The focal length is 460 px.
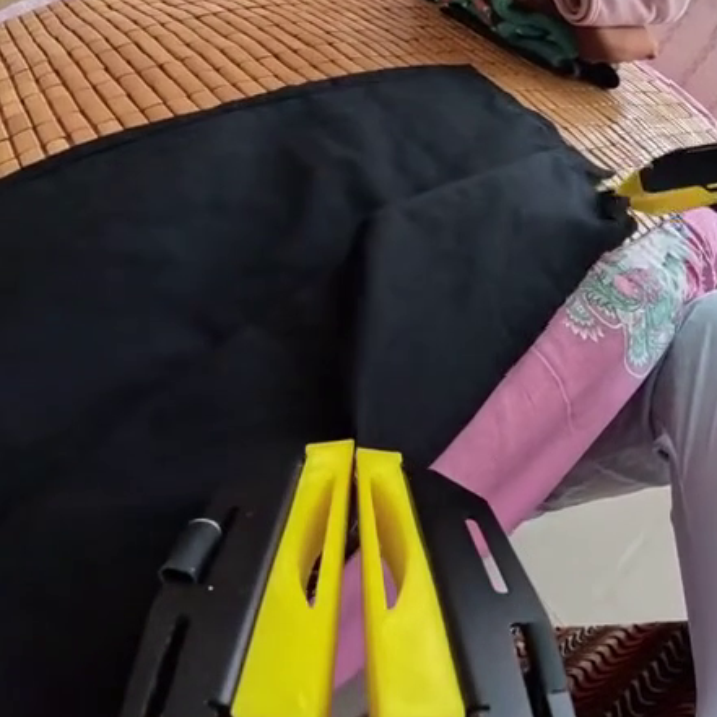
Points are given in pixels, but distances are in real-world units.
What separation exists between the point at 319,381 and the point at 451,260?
133 millimetres

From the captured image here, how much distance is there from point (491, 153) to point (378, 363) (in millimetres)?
293

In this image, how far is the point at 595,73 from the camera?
634mm

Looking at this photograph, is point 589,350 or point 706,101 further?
point 706,101

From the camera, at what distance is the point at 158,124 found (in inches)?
14.57

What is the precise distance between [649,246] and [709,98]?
138.9 centimetres

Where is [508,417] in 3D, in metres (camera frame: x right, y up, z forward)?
(0.094, -0.035, 0.276)

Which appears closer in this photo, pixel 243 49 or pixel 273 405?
pixel 273 405

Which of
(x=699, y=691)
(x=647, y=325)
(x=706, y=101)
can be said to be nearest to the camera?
(x=699, y=691)

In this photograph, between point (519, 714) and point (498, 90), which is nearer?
point (519, 714)

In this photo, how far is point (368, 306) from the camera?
27.9 cm

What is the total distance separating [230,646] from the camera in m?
0.062

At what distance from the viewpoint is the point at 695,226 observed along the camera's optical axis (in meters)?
0.495

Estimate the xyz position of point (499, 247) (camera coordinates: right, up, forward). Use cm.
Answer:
(10.7, 8.6, 34.0)

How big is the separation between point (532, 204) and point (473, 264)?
111mm

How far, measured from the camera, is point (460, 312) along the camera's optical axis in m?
0.300

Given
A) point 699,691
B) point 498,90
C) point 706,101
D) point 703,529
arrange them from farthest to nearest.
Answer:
point 706,101 > point 498,90 > point 703,529 > point 699,691

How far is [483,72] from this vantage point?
22.13 inches

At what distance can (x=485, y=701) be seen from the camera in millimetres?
54

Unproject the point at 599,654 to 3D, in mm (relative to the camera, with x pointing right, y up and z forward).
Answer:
(264, -307, 383)

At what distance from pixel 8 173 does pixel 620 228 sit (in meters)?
0.563

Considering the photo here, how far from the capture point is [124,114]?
1.274 feet

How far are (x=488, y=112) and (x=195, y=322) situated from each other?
41.9cm
